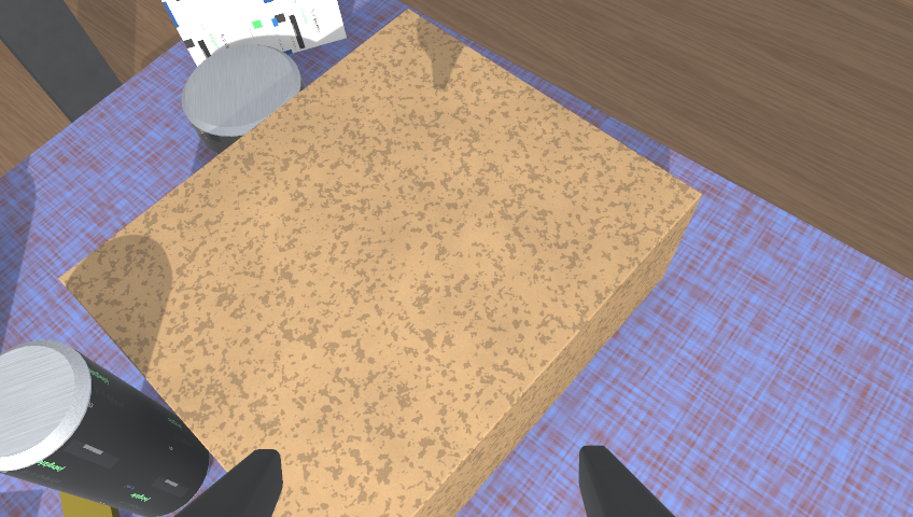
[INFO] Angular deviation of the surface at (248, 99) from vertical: 90°
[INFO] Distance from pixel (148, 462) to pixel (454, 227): 0.183 m
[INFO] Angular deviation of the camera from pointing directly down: 29°
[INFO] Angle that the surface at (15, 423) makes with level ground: 0°
